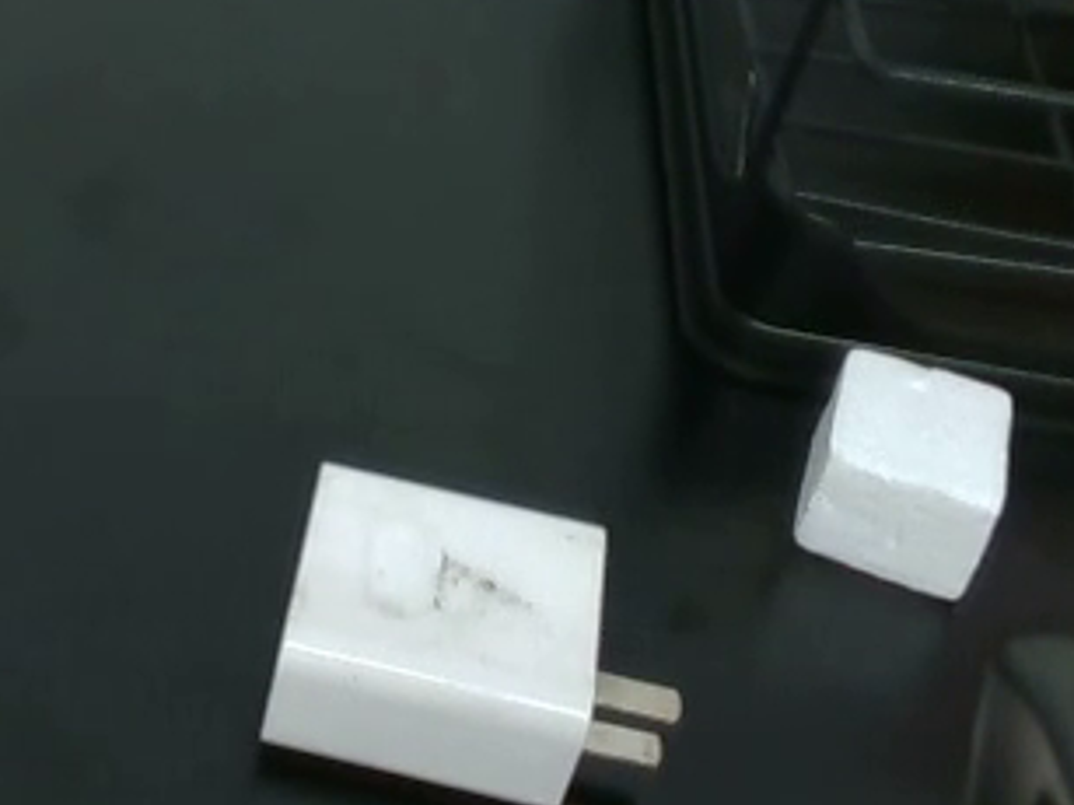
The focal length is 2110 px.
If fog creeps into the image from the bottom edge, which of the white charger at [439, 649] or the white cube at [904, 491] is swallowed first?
the white charger
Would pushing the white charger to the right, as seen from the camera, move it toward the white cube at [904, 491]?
yes
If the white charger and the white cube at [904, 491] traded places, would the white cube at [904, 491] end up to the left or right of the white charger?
left
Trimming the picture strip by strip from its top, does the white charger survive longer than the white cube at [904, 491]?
yes
